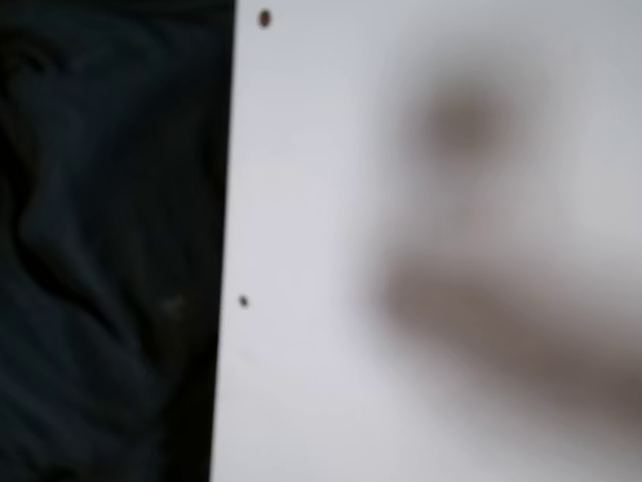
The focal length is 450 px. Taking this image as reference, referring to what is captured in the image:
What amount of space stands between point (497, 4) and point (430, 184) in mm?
73

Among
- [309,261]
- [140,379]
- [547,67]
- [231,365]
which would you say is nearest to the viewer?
[547,67]

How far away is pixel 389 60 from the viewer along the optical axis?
0.212m

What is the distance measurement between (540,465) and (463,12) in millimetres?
205

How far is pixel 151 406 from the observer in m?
0.470

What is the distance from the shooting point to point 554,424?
203mm

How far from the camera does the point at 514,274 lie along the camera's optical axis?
200 mm

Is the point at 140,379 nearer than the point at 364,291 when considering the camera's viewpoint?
No

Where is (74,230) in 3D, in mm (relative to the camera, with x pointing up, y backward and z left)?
(8, -361, 200)

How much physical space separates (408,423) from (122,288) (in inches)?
10.73

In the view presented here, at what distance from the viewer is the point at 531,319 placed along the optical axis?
200 millimetres

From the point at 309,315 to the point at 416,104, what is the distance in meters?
0.133

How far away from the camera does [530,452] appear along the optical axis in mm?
212

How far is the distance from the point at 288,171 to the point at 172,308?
0.221 metres

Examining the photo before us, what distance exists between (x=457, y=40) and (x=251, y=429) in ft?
0.920

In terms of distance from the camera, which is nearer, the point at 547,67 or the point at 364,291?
the point at 547,67

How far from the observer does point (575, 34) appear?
172mm

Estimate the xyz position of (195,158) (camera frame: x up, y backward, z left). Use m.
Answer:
(0.066, -0.362, 0.100)

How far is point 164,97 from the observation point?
13.27 inches

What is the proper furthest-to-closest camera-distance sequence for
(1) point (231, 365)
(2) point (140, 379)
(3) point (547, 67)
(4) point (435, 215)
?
1. (2) point (140, 379)
2. (1) point (231, 365)
3. (4) point (435, 215)
4. (3) point (547, 67)

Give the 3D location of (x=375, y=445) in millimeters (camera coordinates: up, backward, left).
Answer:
(-123, -263, -33)

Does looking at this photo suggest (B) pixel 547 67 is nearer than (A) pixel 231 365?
Yes

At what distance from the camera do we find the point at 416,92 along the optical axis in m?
0.208
